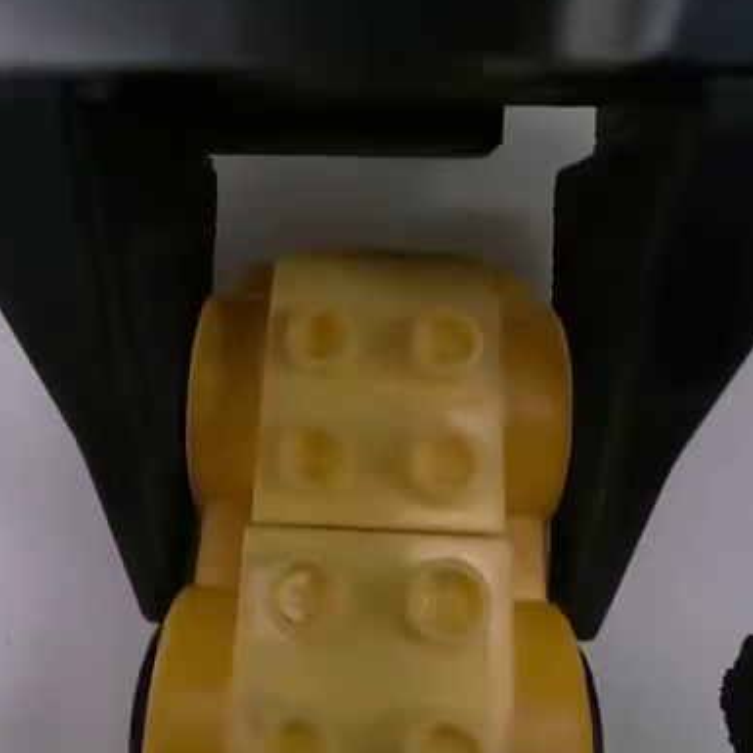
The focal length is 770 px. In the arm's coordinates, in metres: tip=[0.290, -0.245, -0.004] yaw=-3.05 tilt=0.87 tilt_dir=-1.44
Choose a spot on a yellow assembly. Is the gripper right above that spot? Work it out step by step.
Yellow assembly: at (368, 697)
Spot straight below the gripper: (347, 679)
Offset right in the image ≈ 0.003 m
Offset up in the image ≈ -0.003 m
Image right, in the arm's axes = (cos(yaw), sin(yaw)) = (cos(-3.05), sin(-3.05)) = (-0.996, -0.091)
Image up, in the arm's axes = (-sin(yaw), cos(yaw)) = (0.091, -0.996)
Move = offset right · image right + offset up · image up = 0.003 · (-0.996, -0.091) + (-0.003) · (0.091, -0.996) = (-0.003, 0.003) m
Goal = tip + move = (0.290, -0.245) + (-0.003, 0.003) = (0.287, -0.242) m
Length of the move = √((-0.003)² + 0.003²) = 0.004 m
Lined up (within 0.02 m)? 0.004 < 0.02, so yes
